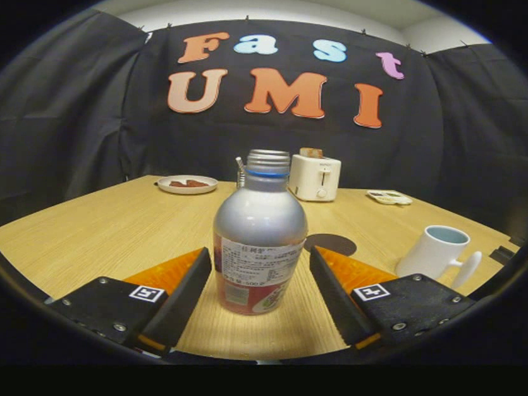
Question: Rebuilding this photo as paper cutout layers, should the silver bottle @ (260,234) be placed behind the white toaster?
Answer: No.

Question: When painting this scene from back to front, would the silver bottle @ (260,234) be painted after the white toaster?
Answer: Yes.

